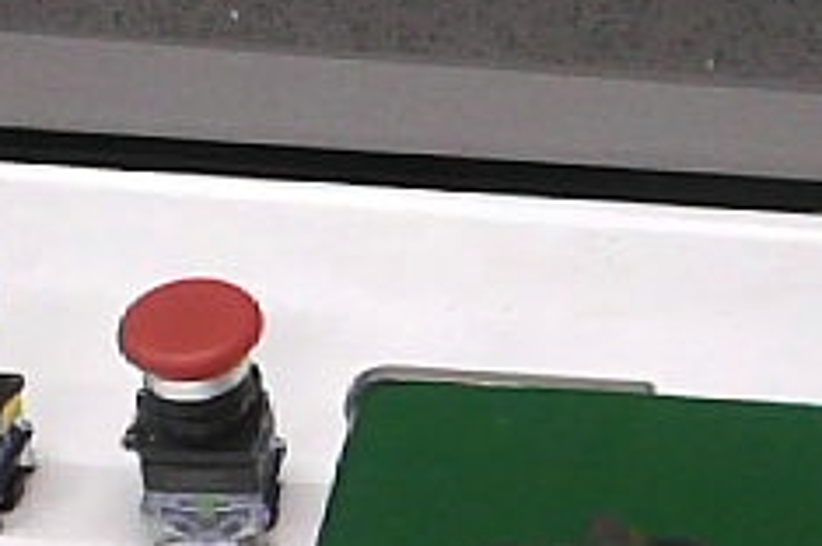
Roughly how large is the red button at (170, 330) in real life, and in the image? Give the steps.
Physical size ≈ 3.7 cm
Opposite edges: (120, 330), (260, 330)
Size in the image = 260 - 120 = 140 px
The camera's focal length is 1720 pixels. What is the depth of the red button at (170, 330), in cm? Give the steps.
Distance = focal length × physical size / size in the image = 1720 × 3.7 / 140 = 45.5 cm
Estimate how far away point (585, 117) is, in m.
0.623
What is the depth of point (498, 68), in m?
0.613
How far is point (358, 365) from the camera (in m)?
0.564
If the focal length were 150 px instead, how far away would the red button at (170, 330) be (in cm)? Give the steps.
Distance = focal length × physical size / size in the image = 150 × 3.7 / 140 = 4.0 cm
